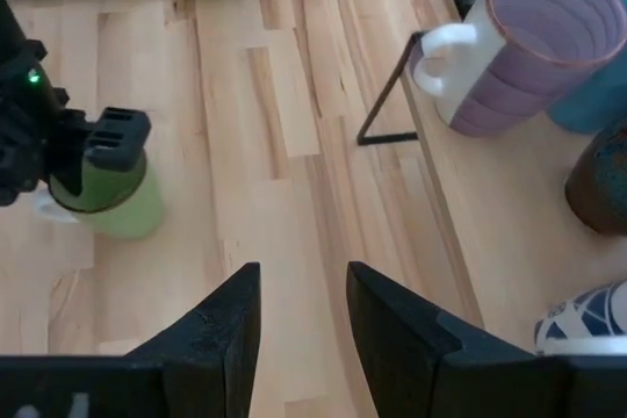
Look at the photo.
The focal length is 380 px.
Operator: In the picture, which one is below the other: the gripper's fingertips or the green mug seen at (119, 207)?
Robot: The gripper's fingertips.
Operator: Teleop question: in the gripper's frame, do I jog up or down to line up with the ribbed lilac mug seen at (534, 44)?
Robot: Up.
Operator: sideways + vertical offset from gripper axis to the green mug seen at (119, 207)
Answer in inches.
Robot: Left 5.8 in and down 2.2 in.
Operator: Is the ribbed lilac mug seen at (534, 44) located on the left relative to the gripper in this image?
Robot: No.
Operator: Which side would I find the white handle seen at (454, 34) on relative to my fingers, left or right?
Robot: Right.
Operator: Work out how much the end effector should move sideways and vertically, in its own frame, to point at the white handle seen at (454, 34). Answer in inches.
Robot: Right 4.2 in and up 3.1 in.
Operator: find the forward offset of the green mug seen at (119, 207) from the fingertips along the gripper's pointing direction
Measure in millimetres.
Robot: 215 mm.
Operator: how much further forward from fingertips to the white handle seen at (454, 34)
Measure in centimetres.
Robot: 17.0 cm.
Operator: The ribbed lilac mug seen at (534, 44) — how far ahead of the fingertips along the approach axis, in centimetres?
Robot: 16.5 cm.
